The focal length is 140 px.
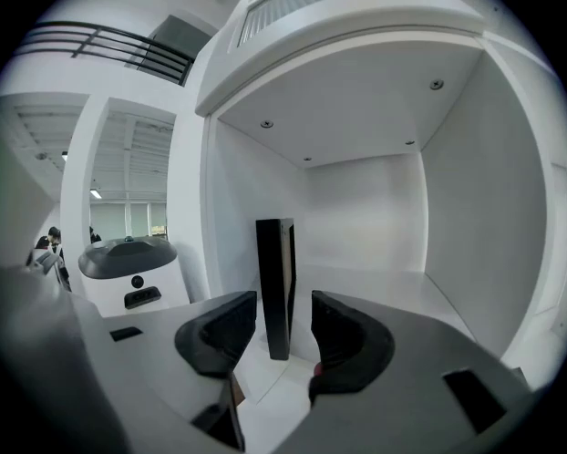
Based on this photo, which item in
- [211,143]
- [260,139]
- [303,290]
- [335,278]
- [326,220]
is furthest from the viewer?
[326,220]

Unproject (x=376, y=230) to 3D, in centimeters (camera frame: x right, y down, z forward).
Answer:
(18.5, 0.7, 24.2)

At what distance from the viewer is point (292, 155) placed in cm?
23.1

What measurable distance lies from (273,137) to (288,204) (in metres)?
0.118

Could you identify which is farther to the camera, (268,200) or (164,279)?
(164,279)

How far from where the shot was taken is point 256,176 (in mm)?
179

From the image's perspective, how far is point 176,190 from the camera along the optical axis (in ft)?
2.960

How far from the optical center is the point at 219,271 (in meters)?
0.133

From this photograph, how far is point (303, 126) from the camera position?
14.8 centimetres

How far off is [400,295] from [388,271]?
0.095 metres

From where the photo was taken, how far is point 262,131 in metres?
0.156

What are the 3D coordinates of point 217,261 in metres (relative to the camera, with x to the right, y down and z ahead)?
(-0.068, 0.035, 0.132)

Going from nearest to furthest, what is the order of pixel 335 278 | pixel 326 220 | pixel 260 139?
pixel 260 139 < pixel 335 278 < pixel 326 220

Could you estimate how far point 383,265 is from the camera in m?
0.237

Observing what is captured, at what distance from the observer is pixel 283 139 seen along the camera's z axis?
0.179m

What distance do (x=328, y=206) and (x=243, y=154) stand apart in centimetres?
20.6

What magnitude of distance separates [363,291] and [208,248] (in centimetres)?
21.9

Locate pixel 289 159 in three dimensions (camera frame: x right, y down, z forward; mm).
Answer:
(11, -130, 250)

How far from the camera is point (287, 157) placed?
0.778ft

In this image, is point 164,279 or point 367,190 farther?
point 164,279

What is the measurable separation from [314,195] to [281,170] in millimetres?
112

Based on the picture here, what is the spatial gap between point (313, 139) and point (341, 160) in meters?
0.107

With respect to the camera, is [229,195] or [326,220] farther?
[326,220]
